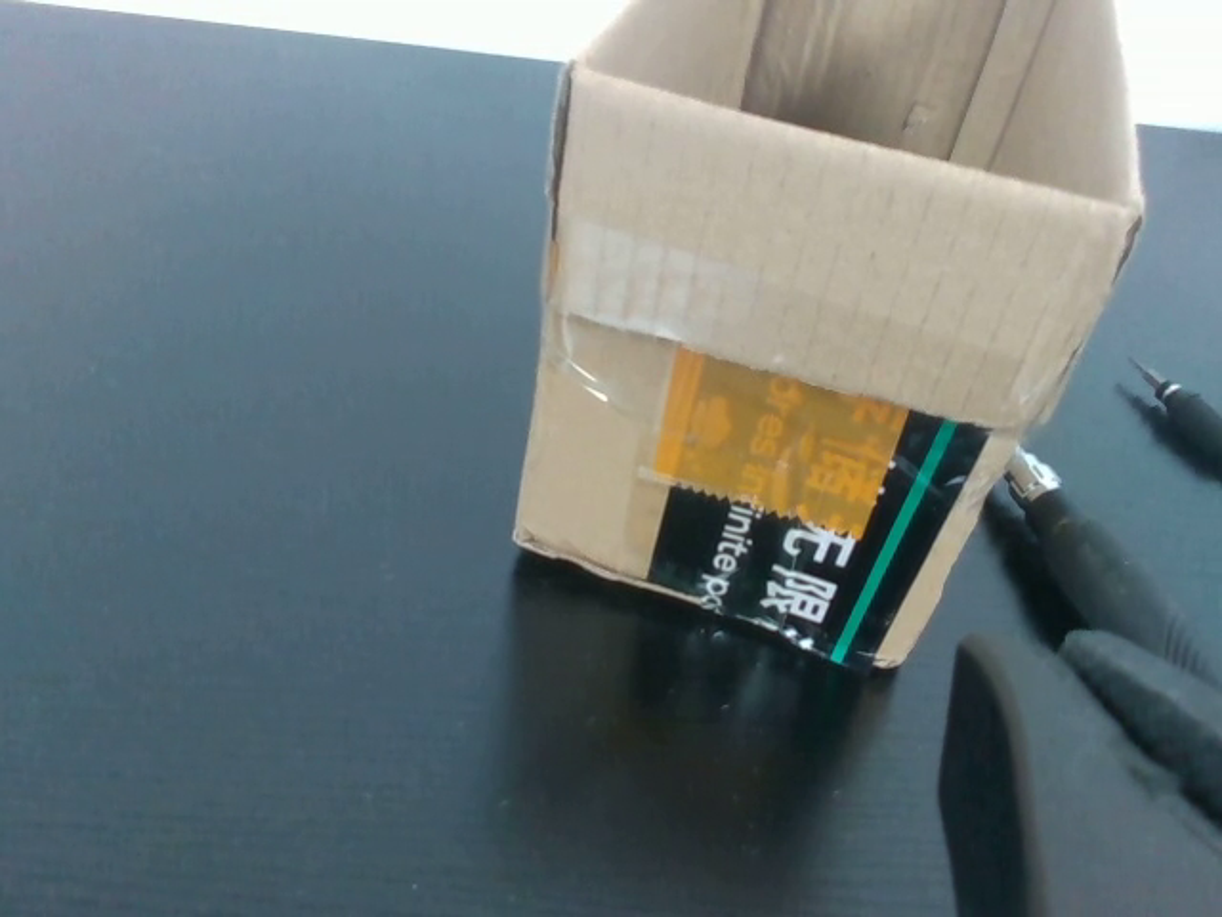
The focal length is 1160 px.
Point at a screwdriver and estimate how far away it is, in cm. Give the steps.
Position in the image: (1116, 574)
Edges: (1073, 611), (1129, 560)
Apparent size = sqrt((1129 - 1073)^2 + (611 - 560)^2) = 76 px
Actual size ≈ 1.9 cm
Depth = focal length * actual size / apparent size = 1160 * 1.9 / 76 = 29.0 cm
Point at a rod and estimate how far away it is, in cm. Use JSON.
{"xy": [1184, 411], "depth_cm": 38.1}
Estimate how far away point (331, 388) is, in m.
0.343
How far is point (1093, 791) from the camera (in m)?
0.079
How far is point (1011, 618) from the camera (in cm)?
30.6
